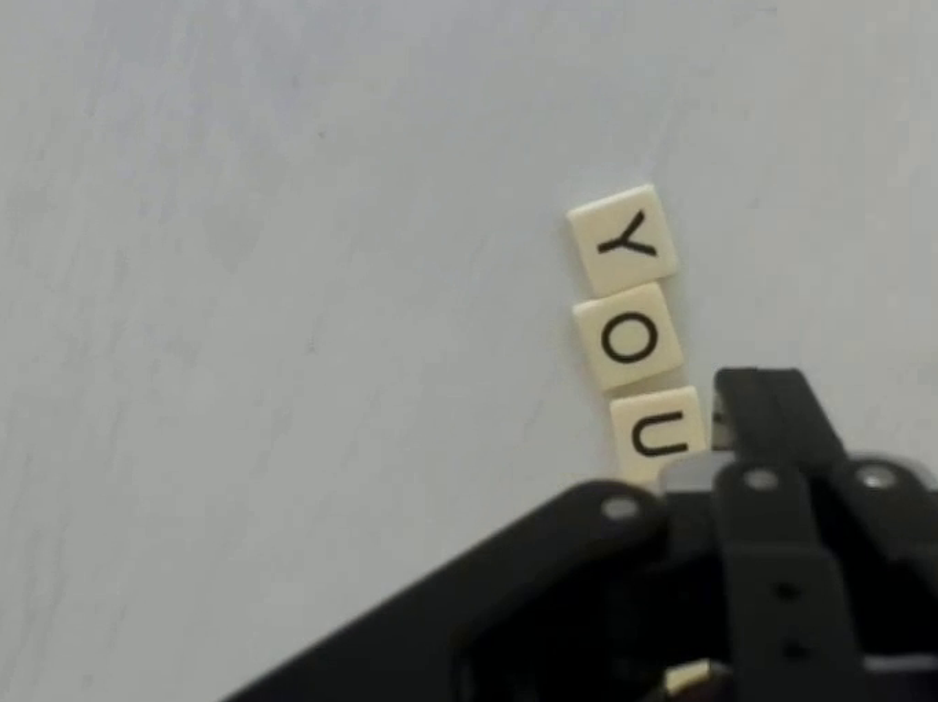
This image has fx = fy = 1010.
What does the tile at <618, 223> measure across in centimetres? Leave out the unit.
1.8
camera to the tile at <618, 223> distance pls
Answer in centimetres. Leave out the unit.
20.3
